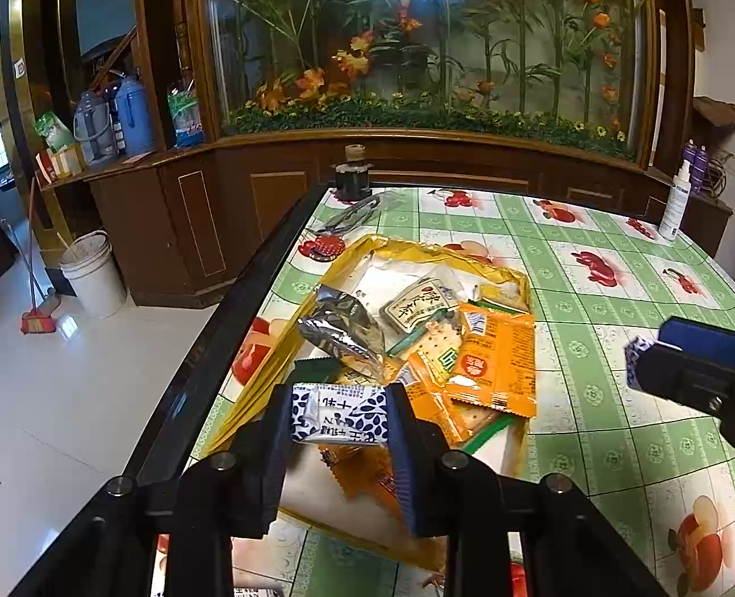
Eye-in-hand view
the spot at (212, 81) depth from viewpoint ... 107 centimetres
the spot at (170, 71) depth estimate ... 108 centimetres
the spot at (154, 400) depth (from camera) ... 110 centimetres
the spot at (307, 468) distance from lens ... 22 centimetres
